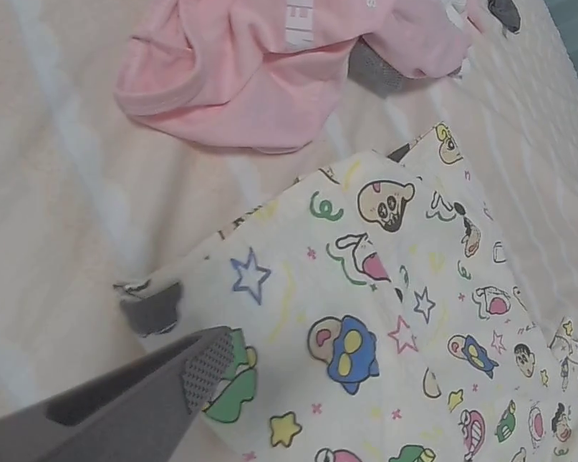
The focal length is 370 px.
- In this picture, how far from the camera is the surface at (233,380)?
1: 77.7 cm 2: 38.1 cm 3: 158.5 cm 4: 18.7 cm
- 4: 18.7 cm
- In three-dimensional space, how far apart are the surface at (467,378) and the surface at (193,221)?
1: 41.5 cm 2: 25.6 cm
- 2: 25.6 cm
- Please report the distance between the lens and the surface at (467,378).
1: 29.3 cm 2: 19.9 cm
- 1: 29.3 cm
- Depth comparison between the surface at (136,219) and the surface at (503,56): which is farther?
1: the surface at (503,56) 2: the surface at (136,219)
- 1: the surface at (503,56)
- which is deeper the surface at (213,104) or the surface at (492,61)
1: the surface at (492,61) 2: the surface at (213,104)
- 1: the surface at (492,61)
